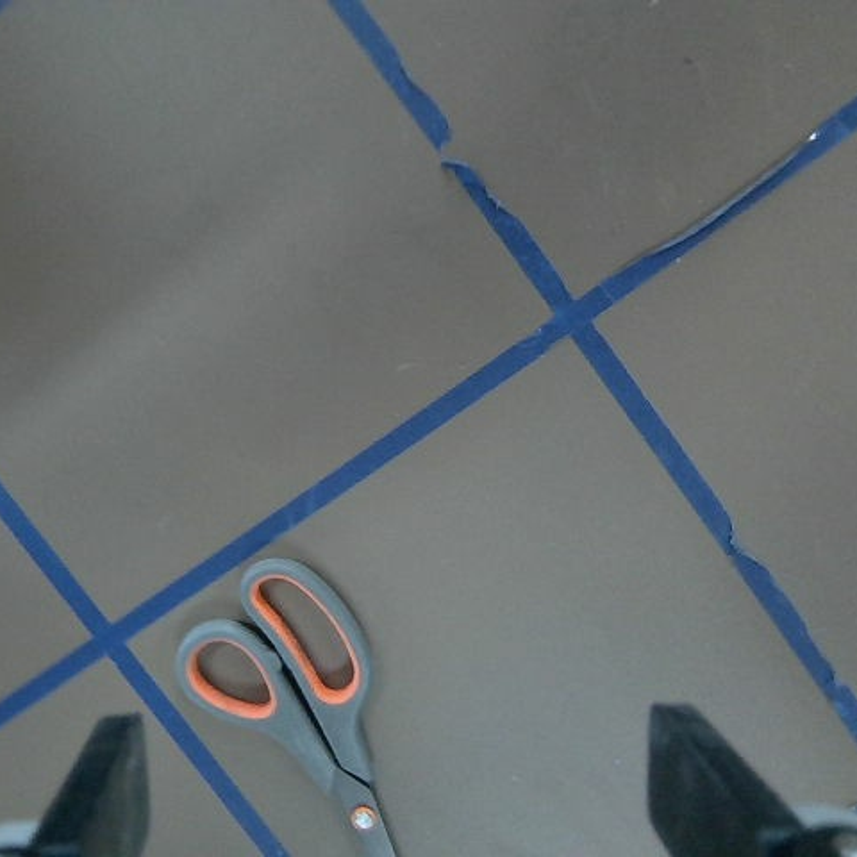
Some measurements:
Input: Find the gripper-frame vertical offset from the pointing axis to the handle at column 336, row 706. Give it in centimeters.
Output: Down 7.7 cm.
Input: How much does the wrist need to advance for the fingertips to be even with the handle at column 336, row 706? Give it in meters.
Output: ~0.181 m.
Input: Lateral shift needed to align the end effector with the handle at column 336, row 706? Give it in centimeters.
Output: Left 1.1 cm.
